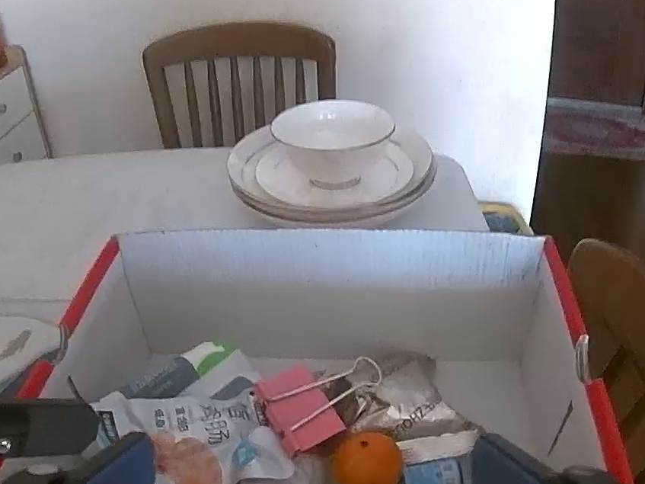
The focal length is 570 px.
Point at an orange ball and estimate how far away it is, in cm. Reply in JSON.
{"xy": [368, 463], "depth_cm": 27.8}
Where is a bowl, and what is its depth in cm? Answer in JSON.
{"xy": [334, 139], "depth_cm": 51.7}
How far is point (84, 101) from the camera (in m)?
1.310
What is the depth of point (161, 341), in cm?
40.5
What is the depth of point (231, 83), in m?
1.226
